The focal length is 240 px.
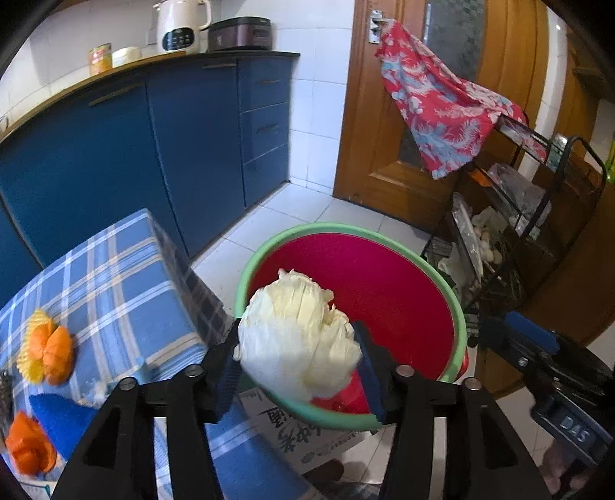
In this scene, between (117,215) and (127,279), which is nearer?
(127,279)

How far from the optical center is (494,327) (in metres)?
0.10

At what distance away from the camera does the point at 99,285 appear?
0.20 m

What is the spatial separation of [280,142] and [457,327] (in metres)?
1.18

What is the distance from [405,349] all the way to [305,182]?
47.34 inches

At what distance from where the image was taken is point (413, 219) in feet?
3.73

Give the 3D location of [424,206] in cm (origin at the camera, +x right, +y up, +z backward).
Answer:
(61.1, 28.3, -105.5)

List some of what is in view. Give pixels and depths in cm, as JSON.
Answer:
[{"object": "crumpled paper wad", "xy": [296, 339], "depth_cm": 7.8}, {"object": "bin", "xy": [459, 327], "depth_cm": 20.1}]

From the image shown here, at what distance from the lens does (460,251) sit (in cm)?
63.5

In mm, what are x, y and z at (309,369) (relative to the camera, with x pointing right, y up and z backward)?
(3, -38, -79)

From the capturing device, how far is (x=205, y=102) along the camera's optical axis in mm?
610

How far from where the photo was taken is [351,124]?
0.96m

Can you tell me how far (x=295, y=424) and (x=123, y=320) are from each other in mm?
322

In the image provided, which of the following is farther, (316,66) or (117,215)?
(316,66)

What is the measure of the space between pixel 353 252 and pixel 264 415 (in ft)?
1.03

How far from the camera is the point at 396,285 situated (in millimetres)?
323

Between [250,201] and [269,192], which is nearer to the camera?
[250,201]

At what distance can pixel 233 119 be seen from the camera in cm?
76.8
